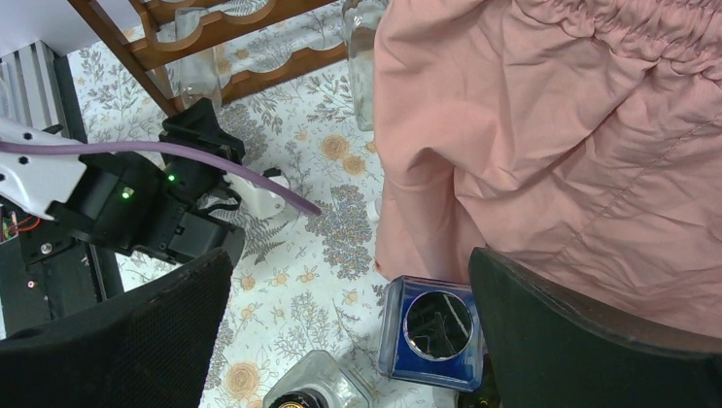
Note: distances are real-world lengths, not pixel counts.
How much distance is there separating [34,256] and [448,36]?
60.9 cm

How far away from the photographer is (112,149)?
0.340 metres

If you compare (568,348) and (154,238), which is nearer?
(568,348)

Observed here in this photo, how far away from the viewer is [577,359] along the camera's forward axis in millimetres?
81

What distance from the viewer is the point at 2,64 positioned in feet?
2.288

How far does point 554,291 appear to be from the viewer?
101 millimetres

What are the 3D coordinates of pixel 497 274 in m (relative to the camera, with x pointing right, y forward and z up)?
(0.040, 0.126, -0.021)

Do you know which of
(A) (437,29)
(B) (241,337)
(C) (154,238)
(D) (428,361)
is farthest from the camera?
(B) (241,337)

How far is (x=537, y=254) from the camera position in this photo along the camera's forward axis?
36.7cm

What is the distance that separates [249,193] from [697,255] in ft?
1.288

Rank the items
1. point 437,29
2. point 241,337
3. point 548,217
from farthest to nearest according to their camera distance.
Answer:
1. point 241,337
2. point 548,217
3. point 437,29

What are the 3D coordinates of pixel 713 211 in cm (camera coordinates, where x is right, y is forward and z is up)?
(20.6, 24.6, -0.4)

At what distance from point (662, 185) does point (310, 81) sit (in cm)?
50.4

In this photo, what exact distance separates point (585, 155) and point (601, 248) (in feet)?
0.313

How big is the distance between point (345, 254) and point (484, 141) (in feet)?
0.980

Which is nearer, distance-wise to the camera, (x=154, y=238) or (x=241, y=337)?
(x=154, y=238)

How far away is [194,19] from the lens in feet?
2.314

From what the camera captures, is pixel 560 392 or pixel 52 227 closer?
pixel 560 392

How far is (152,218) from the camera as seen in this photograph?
0.371 meters

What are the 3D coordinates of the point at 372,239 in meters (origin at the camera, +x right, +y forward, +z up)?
(0.015, 0.551, -0.046)

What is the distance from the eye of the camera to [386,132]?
0.312 m

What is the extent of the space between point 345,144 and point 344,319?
0.799 ft

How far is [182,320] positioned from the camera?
10.7 cm
